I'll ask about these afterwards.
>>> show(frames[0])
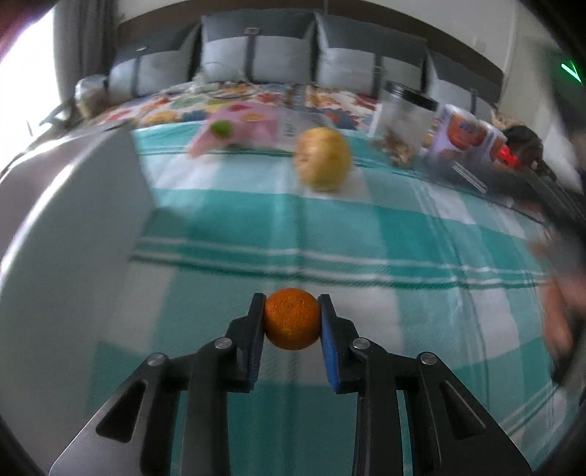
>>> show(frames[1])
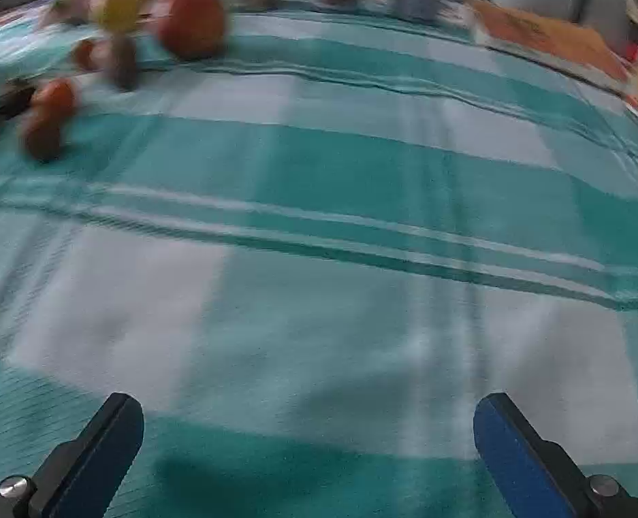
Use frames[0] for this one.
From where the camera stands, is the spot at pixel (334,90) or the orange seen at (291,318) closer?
orange seen at (291,318)
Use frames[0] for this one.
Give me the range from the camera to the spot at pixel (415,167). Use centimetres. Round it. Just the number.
30
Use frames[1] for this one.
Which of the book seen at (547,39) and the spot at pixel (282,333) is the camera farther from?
book seen at (547,39)
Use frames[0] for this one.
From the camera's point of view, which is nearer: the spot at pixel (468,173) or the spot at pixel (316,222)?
spot at pixel (316,222)
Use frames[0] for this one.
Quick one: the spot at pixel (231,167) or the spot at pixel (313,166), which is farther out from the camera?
spot at pixel (231,167)
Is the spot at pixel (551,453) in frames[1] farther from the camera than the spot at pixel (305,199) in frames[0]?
no
